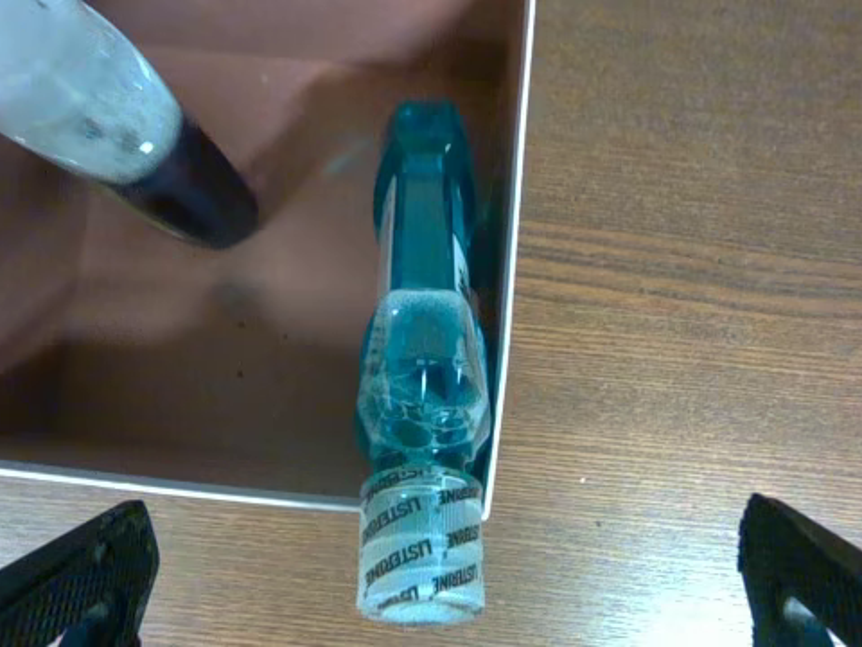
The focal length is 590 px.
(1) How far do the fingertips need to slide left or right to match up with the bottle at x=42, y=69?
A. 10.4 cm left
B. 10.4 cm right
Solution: A
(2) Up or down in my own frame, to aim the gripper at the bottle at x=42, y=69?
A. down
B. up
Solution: B
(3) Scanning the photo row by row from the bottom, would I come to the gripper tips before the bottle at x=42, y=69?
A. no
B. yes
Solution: B
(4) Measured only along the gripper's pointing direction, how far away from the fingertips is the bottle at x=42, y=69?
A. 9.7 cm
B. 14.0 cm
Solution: A
